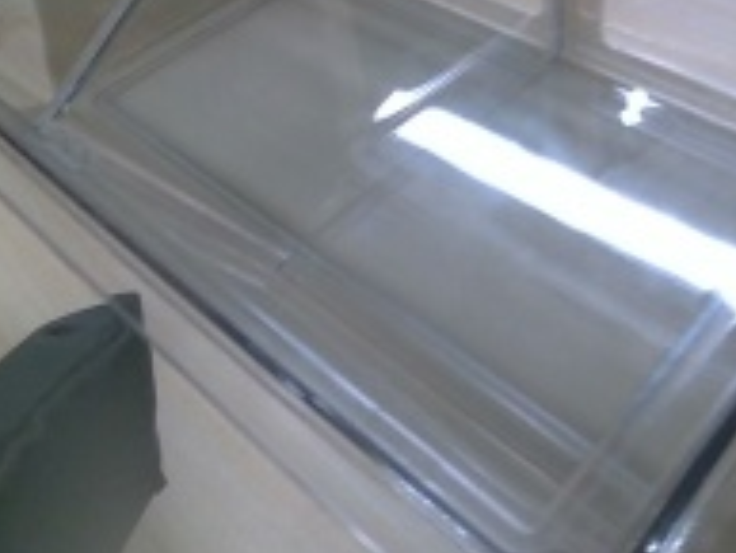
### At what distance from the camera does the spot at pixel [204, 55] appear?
About 31.5 centimeters

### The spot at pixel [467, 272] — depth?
About 22.5 centimeters

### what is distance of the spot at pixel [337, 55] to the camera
About 30.2 centimeters

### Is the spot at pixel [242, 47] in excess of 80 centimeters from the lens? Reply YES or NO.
NO

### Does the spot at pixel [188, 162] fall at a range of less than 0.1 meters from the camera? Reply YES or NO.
NO

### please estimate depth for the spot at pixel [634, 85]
About 26.4 centimeters

